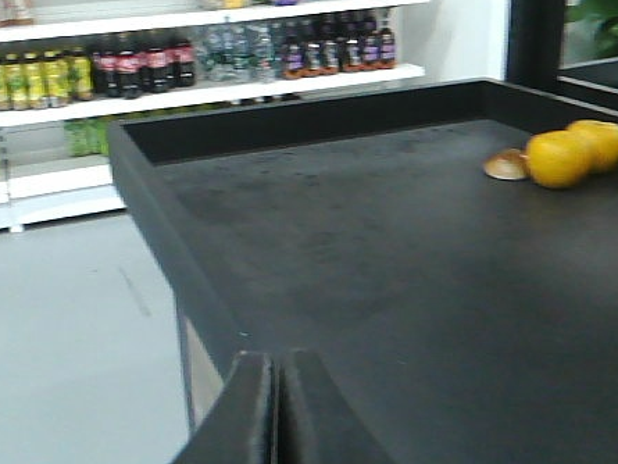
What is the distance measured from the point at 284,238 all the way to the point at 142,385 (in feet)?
3.326

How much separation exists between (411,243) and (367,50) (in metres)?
2.349

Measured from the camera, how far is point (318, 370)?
107 mm

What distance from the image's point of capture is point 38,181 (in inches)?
104.32

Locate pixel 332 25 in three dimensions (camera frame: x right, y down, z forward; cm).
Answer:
(10.0, -90.1, 301.9)

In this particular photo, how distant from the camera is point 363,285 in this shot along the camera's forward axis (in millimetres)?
729

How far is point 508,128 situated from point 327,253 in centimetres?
62.0

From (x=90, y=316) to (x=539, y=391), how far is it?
1.676 m

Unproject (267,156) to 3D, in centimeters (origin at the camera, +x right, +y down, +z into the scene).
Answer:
(-7.0, -12.6, 113.8)

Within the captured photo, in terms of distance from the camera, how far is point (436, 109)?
1.304 m

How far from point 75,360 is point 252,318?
1.413 metres

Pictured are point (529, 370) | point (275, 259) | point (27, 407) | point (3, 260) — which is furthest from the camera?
point (3, 260)

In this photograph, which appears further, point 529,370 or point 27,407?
point 27,407

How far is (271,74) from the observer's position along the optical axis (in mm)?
2935

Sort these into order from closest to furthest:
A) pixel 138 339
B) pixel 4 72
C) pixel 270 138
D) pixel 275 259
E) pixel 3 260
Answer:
pixel 275 259 < pixel 270 138 < pixel 138 339 < pixel 3 260 < pixel 4 72

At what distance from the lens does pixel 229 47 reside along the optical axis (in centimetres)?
296.2

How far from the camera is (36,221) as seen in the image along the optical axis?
2620 millimetres

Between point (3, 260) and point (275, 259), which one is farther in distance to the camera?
point (3, 260)

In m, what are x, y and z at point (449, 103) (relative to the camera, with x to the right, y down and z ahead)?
(0.262, -0.242, 1.312)

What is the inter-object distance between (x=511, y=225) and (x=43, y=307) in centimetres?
161.0

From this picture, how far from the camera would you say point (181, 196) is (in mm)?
967

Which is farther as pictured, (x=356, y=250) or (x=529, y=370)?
(x=356, y=250)

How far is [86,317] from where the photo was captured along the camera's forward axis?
200.6 centimetres
